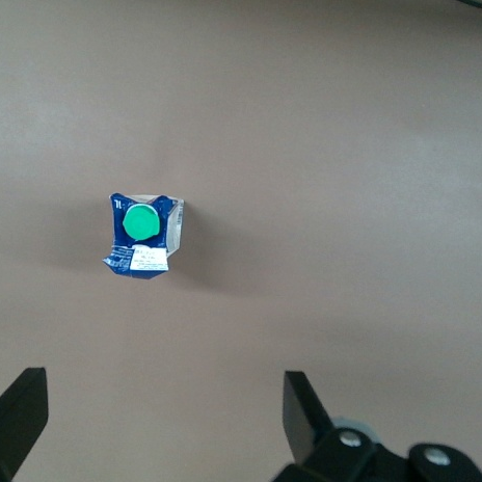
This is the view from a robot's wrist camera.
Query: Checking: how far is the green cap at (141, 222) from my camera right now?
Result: 37.7 cm.
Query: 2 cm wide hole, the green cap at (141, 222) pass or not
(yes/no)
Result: no
